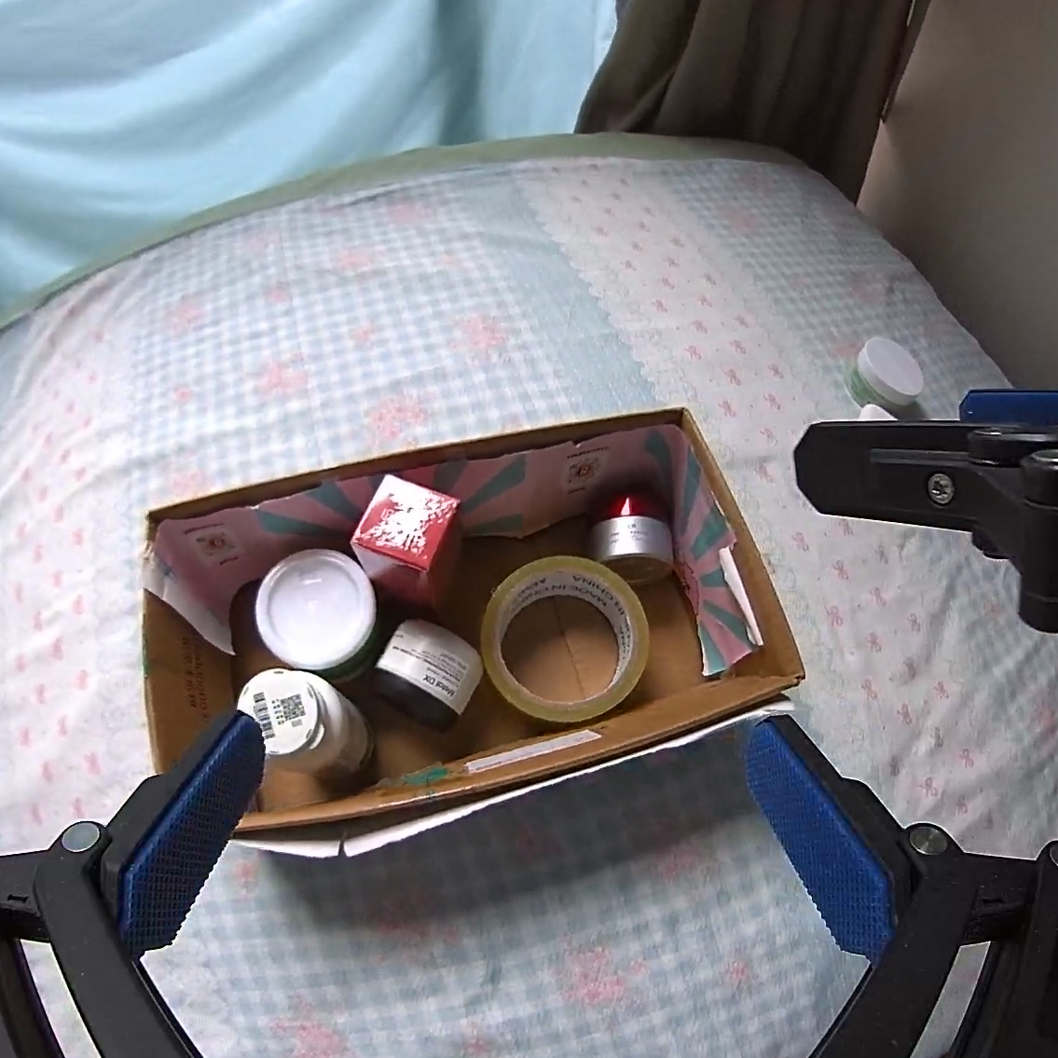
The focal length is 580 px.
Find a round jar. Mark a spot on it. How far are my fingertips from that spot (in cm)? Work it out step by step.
Where the fingertips would meet: pixel (507, 703), depth ≈ 13.1 cm
Round jar: pixel (426, 671), depth ≈ 29.1 cm
Forward = object depth − fingertip depth = 29.1 − 13.1 = 16.0 cm
Right of the fingertips ≈ -4.2 cm
Down from the fingertips ≈ 2.6 cm
Distance = √(forward² + right² + down²) = √(16.0² + (-4.2)² + 2.6²) = 16.7 cm
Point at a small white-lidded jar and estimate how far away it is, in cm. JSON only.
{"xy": [312, 730], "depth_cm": 22.4}
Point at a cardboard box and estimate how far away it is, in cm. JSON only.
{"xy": [209, 553], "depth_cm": 31.0}
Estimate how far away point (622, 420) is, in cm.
30.8
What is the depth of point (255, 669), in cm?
33.0
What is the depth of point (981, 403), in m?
0.141
